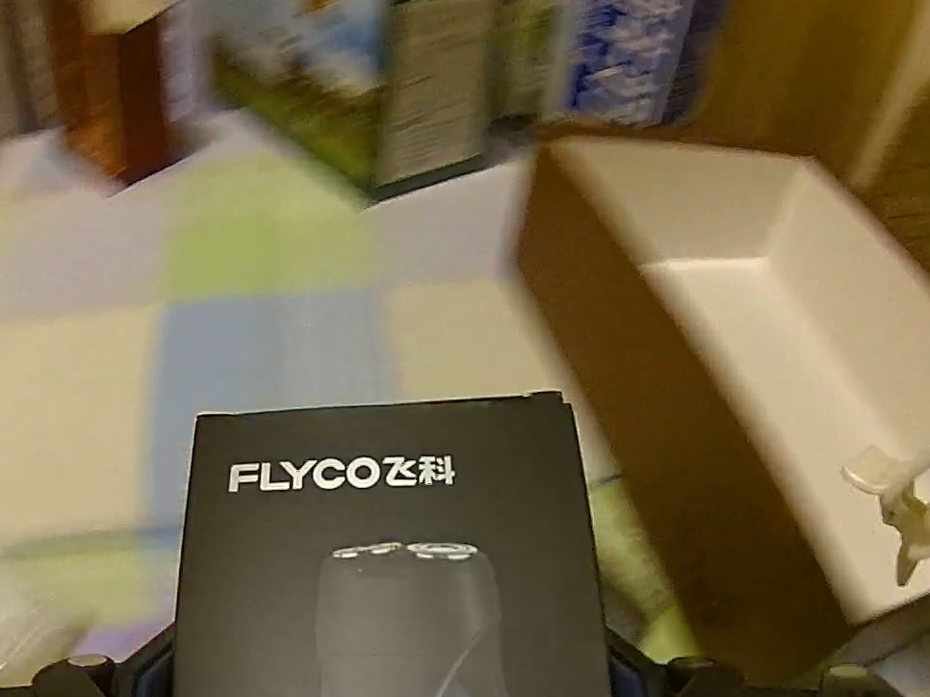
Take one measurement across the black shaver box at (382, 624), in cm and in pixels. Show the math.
Real size ≈ 7.2 cm
Endpoints: (177, 638), (601, 610)
Apparent size = √((601 − 177)² + (638 − 610)²) = 425 px
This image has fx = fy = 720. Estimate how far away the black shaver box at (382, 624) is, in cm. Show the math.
Depth = focal length × real size / apparent size = 720 × 7.2 / 425 = 12.2 cm
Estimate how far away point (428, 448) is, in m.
0.133
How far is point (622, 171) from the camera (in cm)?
43.7
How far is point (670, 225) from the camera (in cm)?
48.4
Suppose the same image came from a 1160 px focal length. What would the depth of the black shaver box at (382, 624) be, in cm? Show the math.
Depth = focal length × real size / apparent size = 1160 × 7.2 / 425 = 19.7 cm
